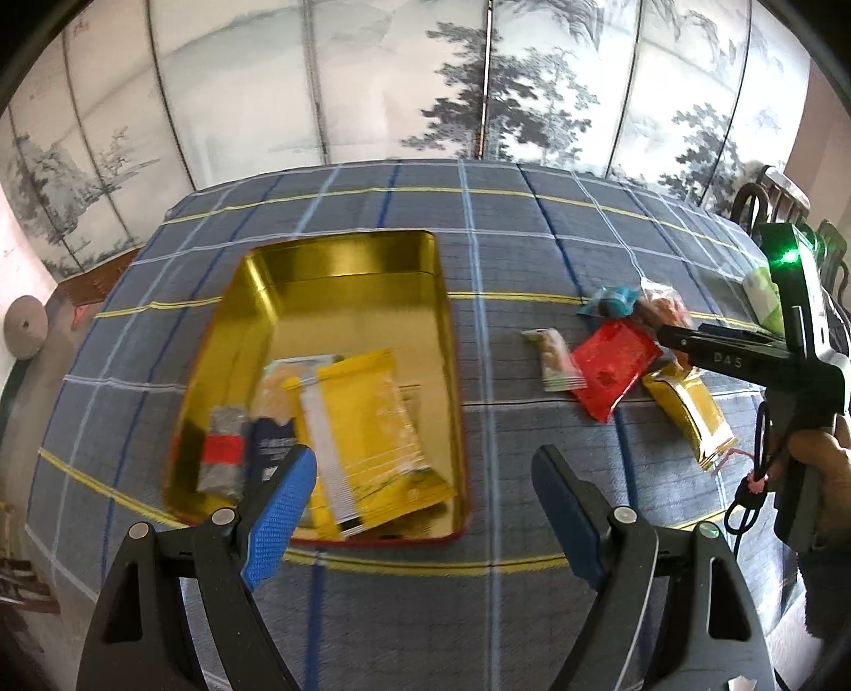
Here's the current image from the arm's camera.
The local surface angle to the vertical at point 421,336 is 89 deg.
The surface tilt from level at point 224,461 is 4 deg.
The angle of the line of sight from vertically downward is 38 deg.
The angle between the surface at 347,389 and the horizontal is 9 deg.
